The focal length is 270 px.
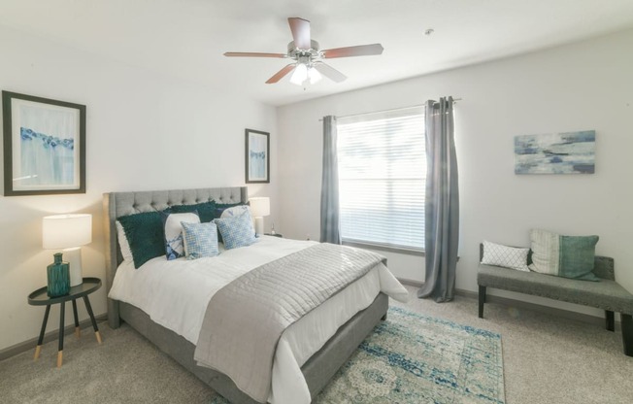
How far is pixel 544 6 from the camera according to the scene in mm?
2035

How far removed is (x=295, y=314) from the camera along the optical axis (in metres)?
1.57

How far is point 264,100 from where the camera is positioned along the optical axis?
14.3 ft

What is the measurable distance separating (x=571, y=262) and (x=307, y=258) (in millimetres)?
2467

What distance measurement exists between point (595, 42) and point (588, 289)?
2.27m

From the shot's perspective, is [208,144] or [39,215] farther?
[208,144]

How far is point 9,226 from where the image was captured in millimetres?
2236

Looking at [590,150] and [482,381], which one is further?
[590,150]

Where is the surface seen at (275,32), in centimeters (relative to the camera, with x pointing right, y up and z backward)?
(-35, 145, -232)

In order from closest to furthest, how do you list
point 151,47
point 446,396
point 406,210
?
1. point 446,396
2. point 151,47
3. point 406,210

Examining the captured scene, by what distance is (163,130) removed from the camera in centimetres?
321

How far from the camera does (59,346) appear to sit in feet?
6.99

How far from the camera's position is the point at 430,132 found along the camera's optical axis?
329cm

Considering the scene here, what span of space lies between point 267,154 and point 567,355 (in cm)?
422

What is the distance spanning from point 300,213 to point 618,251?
3.74m

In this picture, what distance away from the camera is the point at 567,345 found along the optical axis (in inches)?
90.8

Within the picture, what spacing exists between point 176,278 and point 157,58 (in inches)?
87.9

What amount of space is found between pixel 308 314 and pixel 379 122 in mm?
2931

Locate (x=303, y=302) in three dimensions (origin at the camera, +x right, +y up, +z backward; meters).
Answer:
(-0.08, -0.61, -1.66)

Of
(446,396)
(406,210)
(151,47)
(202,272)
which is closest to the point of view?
(446,396)

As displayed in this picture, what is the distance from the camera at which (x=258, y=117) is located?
441 cm

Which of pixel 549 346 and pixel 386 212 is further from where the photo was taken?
pixel 386 212

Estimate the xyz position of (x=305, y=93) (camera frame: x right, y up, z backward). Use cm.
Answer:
(-17, 162, -405)
